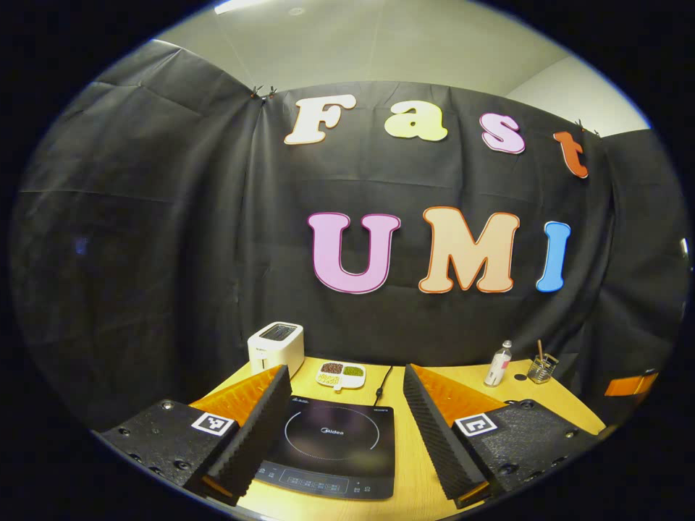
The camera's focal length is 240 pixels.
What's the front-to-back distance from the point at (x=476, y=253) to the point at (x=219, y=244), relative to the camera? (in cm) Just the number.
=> 15.7
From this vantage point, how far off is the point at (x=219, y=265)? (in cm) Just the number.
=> 80.7
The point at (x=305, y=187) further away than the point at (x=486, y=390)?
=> yes
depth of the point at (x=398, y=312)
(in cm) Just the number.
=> 71.2
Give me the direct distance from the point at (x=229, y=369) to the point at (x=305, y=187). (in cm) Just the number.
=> 90.3
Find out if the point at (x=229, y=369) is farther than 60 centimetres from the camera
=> yes
